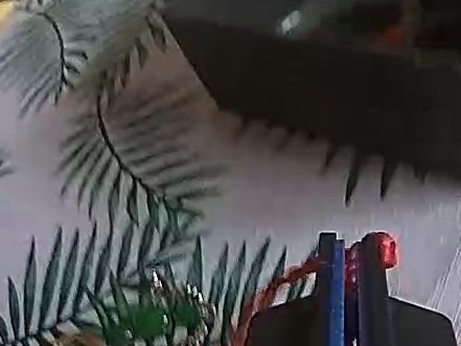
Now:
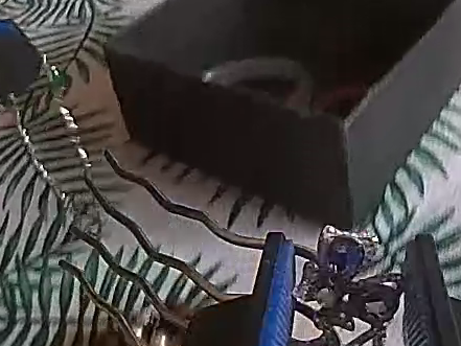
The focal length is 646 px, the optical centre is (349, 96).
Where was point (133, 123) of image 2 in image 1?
[217, 91]
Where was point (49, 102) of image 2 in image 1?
[125, 81]
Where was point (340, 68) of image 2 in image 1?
out of view
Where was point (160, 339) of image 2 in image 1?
out of view
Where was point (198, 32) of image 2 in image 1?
out of view
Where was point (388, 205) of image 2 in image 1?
out of view
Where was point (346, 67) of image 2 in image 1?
out of view
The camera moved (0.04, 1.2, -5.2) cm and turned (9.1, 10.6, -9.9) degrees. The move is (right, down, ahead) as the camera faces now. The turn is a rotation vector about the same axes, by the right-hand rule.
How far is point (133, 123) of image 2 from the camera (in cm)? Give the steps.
In image 1: (217, 91)
Lens distortion: too large to triangulate
Estimated depth ≈ 29.3 cm
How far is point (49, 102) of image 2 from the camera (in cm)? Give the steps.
In image 1: (125, 81)
Lens distortion: too large to triangulate
Estimated depth ≈ 33.5 cm
